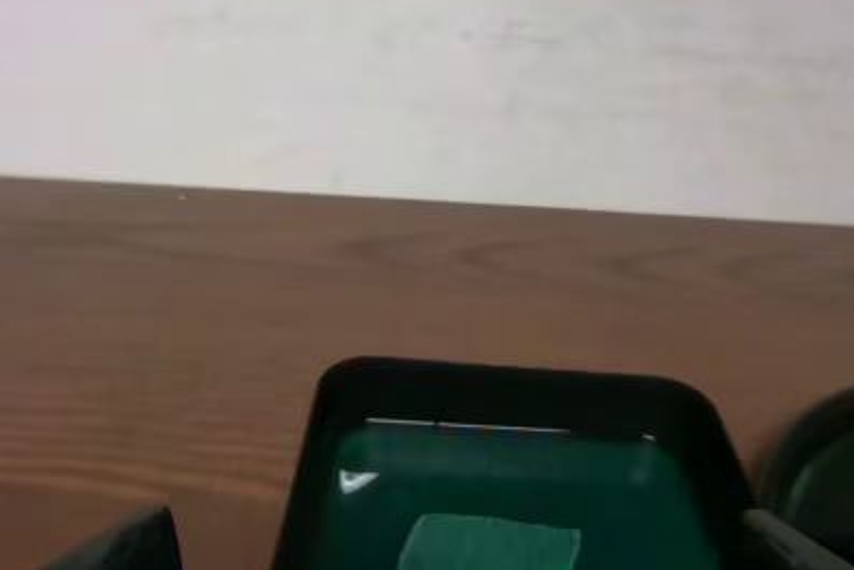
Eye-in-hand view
Determine if the end effector, advanced 7 inches along its pointing direction, would still be short of the dark green cloth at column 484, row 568. no
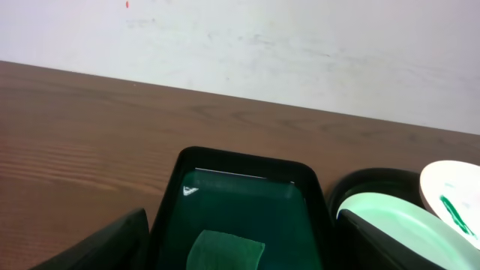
Determine if the end effector, advanced 2 inches along its pointing direction, would still be short of the soft green sponge. yes
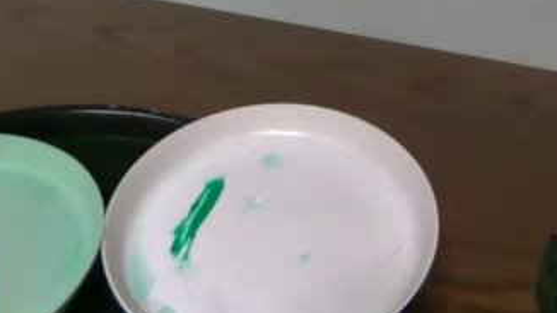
Determine if the end effector, advanced 3 inches along its pointing direction, would still be short of the plate at column 274, row 214. yes
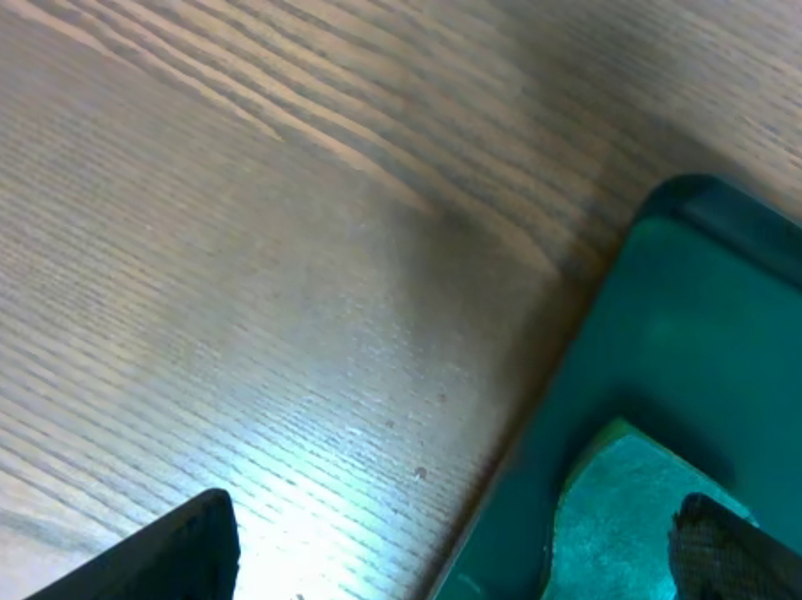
Determine if the end effector, advanced 2 inches along its pointing direction, would still be short of the soft green sponge. yes
